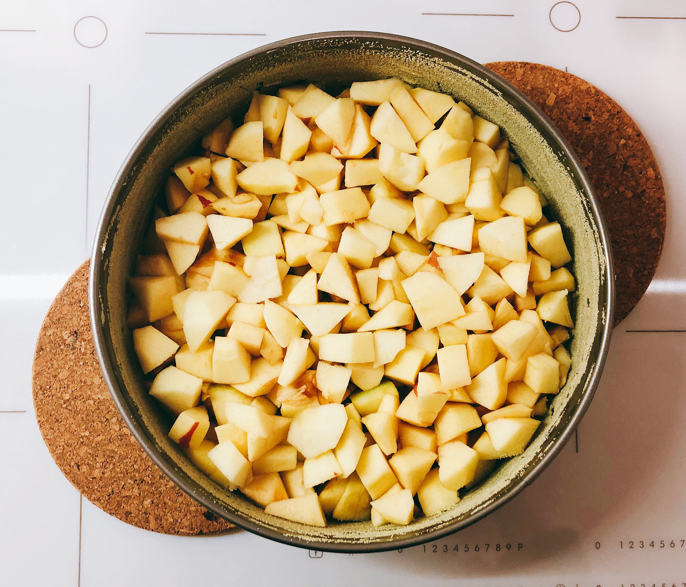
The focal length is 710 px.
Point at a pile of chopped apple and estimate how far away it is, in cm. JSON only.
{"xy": [354, 302], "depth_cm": 37.1}
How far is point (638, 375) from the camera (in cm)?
42.9
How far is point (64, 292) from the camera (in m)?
0.415
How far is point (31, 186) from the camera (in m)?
0.432
